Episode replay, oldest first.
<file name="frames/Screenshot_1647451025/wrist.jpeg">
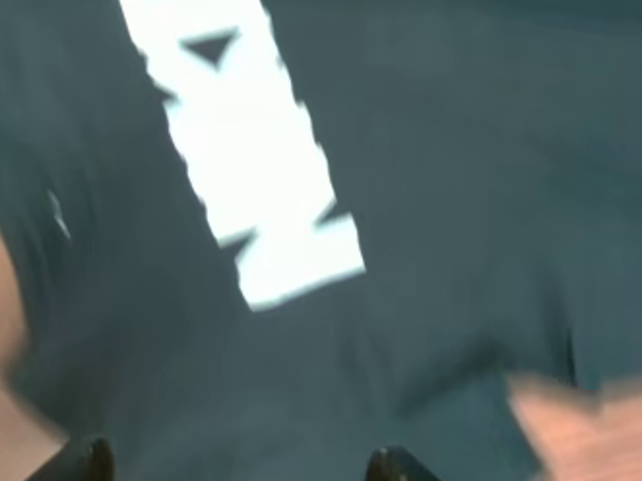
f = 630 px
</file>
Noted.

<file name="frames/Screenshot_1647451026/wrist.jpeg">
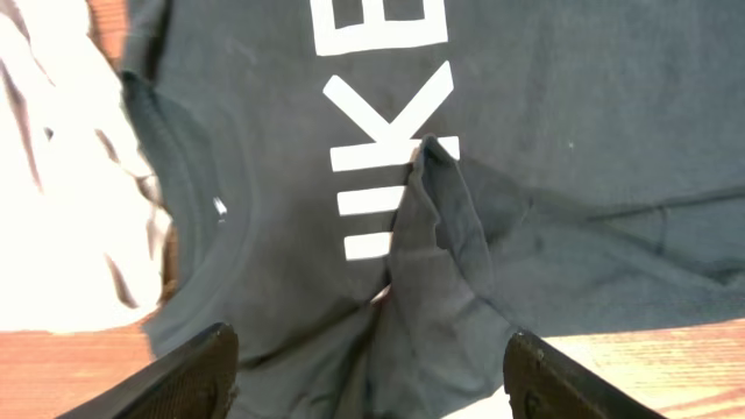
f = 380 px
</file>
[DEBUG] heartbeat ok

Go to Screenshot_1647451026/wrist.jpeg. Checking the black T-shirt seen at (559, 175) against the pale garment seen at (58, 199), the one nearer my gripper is the black T-shirt.
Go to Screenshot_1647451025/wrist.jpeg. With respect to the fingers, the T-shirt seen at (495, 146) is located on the right.
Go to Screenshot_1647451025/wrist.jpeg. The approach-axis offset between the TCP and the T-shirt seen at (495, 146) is 0.34 m.
